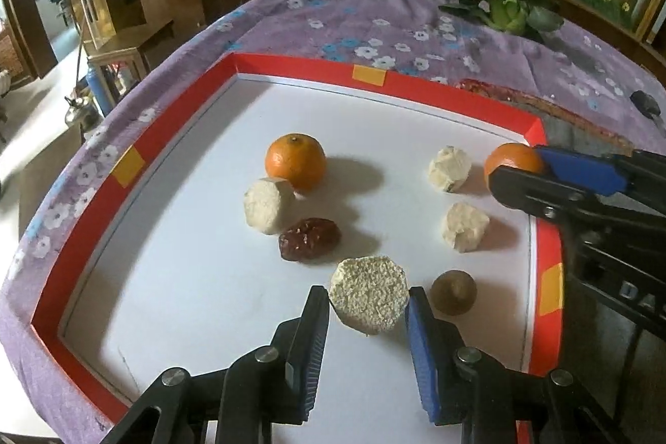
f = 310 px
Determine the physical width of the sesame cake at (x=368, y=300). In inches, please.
approximately 1.2 in

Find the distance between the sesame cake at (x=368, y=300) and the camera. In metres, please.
approximately 0.112 m

